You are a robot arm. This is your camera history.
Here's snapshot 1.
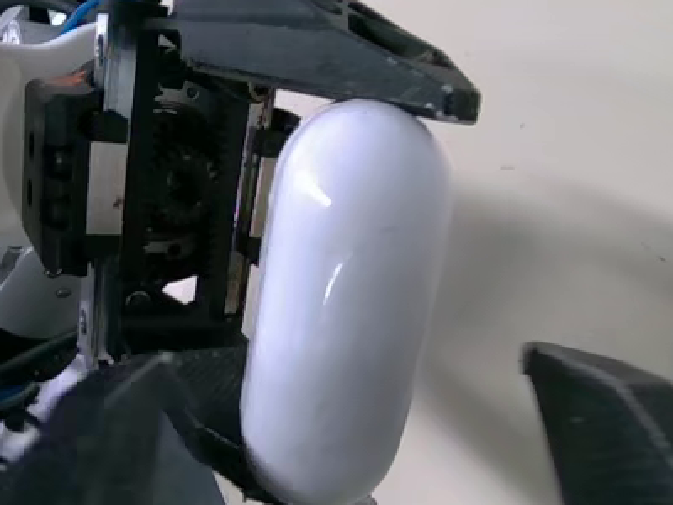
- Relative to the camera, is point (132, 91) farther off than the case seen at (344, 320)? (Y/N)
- Y
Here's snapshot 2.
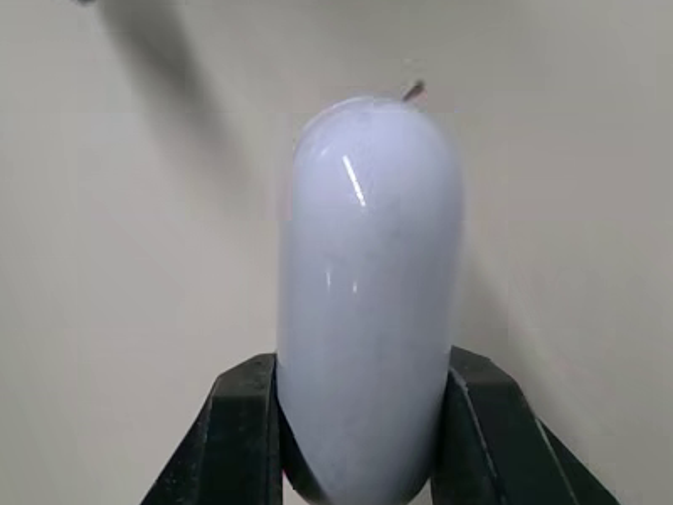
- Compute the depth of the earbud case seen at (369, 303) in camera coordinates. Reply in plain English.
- The camera is 7.0 centimetres from the earbud case seen at (369, 303).
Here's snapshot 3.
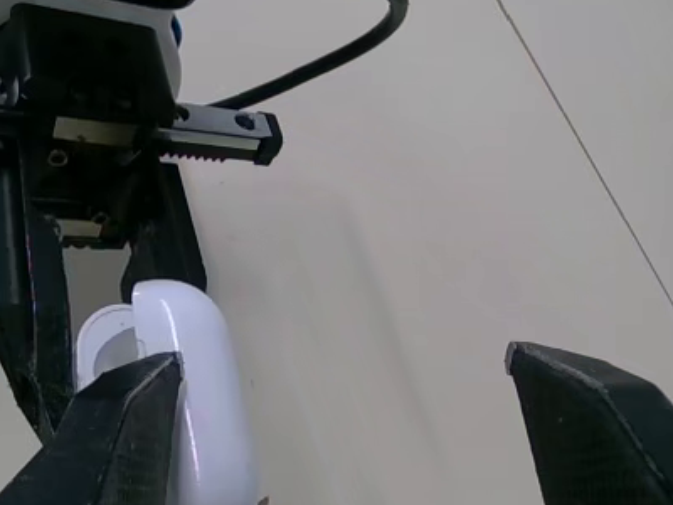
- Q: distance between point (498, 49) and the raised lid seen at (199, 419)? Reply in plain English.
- I get 41.7 centimetres.
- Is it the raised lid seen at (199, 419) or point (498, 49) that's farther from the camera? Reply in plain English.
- Point (498, 49) is more distant.
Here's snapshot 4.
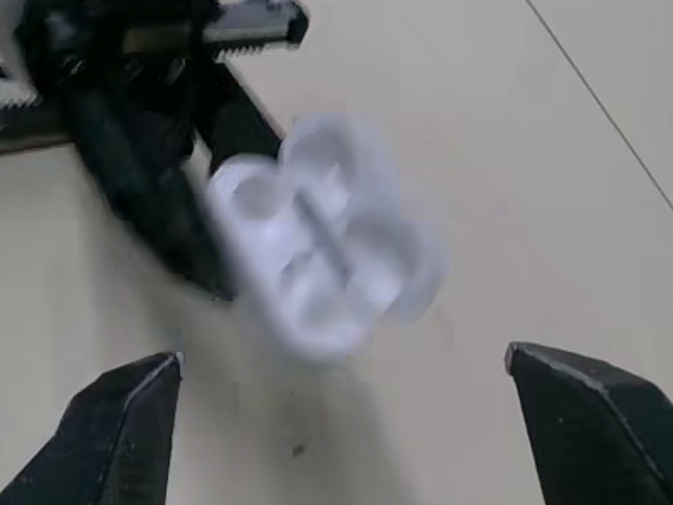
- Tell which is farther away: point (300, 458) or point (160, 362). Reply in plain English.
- point (300, 458)
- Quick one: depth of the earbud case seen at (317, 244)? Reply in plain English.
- It's roughly 14.2 centimetres from the lens.
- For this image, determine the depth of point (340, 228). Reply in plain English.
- Somewhere near 14.7 centimetres.
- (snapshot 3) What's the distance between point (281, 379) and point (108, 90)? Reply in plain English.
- It comes to 14.5 centimetres.
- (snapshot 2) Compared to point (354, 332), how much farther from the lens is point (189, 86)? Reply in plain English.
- Looks like 10.9 centimetres.
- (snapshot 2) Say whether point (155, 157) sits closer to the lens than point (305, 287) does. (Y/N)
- N
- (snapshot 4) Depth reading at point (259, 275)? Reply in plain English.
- About 13.7 centimetres.
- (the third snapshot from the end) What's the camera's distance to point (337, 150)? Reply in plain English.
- Somewhere near 7.3 centimetres.
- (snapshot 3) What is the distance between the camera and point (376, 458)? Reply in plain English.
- Roughly 24.8 centimetres.
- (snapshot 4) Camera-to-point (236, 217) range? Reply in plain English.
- Roughly 14.3 centimetres.
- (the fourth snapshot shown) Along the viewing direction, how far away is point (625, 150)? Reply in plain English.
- Roughly 38.9 centimetres from the viewpoint.
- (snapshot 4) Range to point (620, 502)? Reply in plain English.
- It's 7.1 centimetres away.
